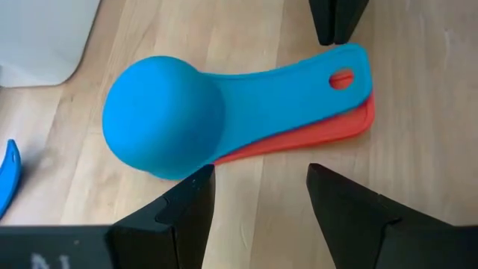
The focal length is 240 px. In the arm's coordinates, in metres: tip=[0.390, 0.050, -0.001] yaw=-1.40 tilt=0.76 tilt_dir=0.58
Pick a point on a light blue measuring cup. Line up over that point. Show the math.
Light blue measuring cup: pixel (163, 115)
Where the gripper would land: (270, 182)
Offset right in the picture ≈ -0.041 m
Offset up in the picture ≈ 0.028 m
Picture right, in the arm's axes = (cos(yaw), sin(yaw)) = (cos(-1.40), sin(-1.40)) = (0.170, -0.985)
Picture up, in the arm's axes = (-sin(yaw), cos(yaw)) = (0.985, 0.170)
Move = offset right × picture right + offset up × picture up = -0.041 × (0.170, -0.985) + 0.028 × (0.985, 0.170) = (0.021, 0.045) m
Target = tip + move = (0.390, 0.050) + (0.021, 0.045) = (0.411, 0.095) m
Length of the move = √(0.021² + 0.045²) = 0.050 m
Lined up before the move (within 0.02 m)? 0.050 ≥ 0.02, so no
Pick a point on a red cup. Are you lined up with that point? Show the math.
Red cup: pixel (314, 136)
Where the gripper would land: (270, 182)
Offset right in the picture ≈ 0.024 m
Offset up in the picture ≈ 0.019 m
Picture right, in the arm's axes = (cos(yaw), sin(yaw)) = (cos(-1.40), sin(-1.40)) = (0.170, -0.985)
Picture up, in the arm's axes = (-sin(yaw), cos(yaw)) = (0.985, 0.170)
Move = offset right × picture right + offset up × picture up = 0.024 × (0.170, -0.985) + 0.019 × (0.985, 0.170) = (0.023, -0.020) m
Target = tip + move = (0.390, 0.050) + (0.023, -0.020) = (0.413, 0.030) m
Length of the move = √(0.023² + (-0.020)²) = 0.030 m
Lined up (within 0.02 m)? 0.030 ≥ 0.02, so no
